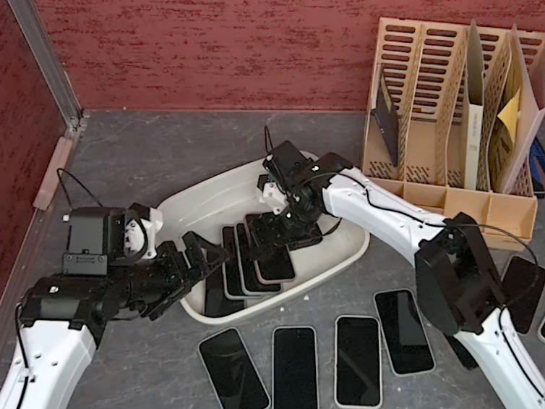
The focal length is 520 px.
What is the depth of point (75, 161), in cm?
114.6
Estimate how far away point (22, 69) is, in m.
1.067
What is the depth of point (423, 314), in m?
0.663
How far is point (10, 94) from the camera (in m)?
1.019
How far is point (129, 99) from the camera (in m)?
1.250
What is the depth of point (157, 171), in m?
1.124
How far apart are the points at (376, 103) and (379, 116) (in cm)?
3.0
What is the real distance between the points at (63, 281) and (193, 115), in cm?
71.5
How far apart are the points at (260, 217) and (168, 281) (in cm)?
24.8
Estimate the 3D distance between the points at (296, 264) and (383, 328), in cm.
19.4
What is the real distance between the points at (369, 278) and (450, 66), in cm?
46.2
